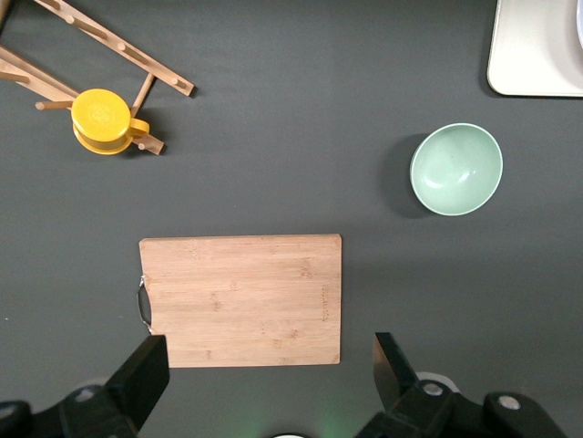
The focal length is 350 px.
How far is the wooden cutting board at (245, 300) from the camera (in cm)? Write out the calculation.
Physical size: about 32.4 cm
Edges: (151, 303), (340, 299)
Size in pixels = sqrt((340 - 151)^2 + (303 - 299)^2) = 189 px
Distance = focal length * physical size / size in pixels = 350 * 32.4 / 189 = 60.0 cm
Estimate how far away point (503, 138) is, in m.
0.55
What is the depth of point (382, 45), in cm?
52.0
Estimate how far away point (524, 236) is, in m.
0.59
